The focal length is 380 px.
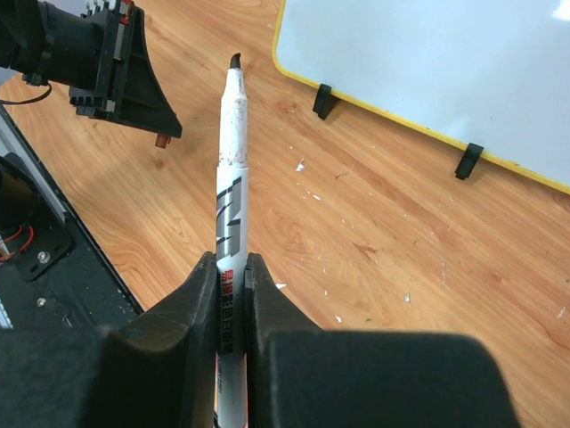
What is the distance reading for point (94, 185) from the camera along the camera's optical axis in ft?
1.509

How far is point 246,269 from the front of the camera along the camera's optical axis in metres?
0.122

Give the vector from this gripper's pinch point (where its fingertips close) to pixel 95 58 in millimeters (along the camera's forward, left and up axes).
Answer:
(150, 135, 146)

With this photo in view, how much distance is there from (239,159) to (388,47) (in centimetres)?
31.6

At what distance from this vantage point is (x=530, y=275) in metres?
0.344

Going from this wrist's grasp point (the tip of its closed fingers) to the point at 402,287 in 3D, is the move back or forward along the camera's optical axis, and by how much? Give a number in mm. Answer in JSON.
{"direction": "forward", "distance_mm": 207}

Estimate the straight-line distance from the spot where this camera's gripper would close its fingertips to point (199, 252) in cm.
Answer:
26.4

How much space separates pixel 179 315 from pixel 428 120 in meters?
0.355

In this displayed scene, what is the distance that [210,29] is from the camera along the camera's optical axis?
540mm

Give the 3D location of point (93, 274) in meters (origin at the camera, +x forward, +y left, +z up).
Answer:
(0.407, 0.214, -0.067)

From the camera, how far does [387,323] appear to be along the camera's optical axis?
1.132 ft

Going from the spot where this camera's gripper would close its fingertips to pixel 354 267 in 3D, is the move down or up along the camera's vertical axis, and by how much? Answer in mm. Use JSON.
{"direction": "down", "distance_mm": 31}

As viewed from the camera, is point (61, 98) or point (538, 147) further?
point (61, 98)

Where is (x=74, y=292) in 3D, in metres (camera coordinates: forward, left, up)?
(0.401, 0.232, -0.086)

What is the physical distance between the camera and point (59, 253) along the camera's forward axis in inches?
16.44

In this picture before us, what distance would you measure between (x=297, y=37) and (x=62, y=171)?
34.0 cm

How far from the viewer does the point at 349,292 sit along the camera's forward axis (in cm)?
36.0

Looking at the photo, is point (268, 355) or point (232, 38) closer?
point (268, 355)

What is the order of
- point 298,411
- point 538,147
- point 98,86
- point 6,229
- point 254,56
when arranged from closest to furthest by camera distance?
point 298,411 < point 98,86 < point 538,147 < point 6,229 < point 254,56

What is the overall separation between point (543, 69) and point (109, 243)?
17.41 inches

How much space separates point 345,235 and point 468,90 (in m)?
0.170

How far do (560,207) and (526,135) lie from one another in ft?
0.253

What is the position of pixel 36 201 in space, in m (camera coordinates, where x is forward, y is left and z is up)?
(0.445, 0.307, 0.015)

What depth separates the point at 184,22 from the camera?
0.556 m

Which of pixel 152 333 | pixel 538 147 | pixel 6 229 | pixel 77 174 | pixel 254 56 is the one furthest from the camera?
pixel 254 56

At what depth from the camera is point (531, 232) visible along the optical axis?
35.9cm

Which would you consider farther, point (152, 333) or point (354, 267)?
point (354, 267)
